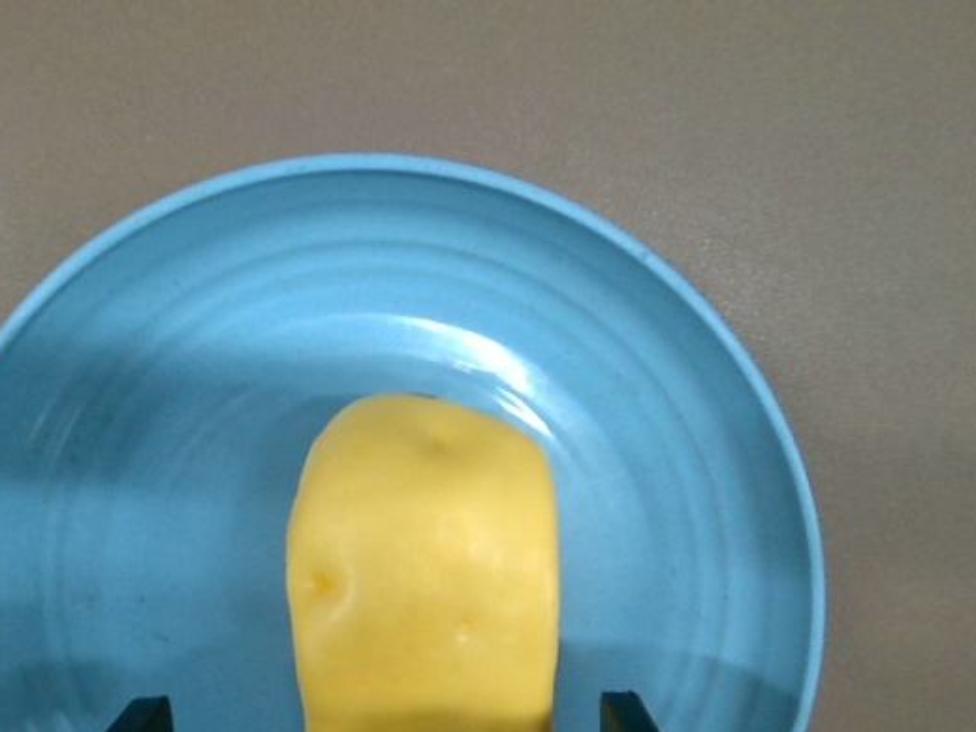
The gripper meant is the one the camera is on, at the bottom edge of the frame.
Operator: In a straight line, how far is the plate located at x=76, y=510 from the fingertips, in millimeters? Tell me briefly.
Robot: Distance is 85 mm.
Operator: Where do I need to move, side to side and up and down, to be pointing at the potato located at x=424, y=631, in millimeters? Tell me briefly.
Robot: Slide 8 mm to the right and 32 mm up.
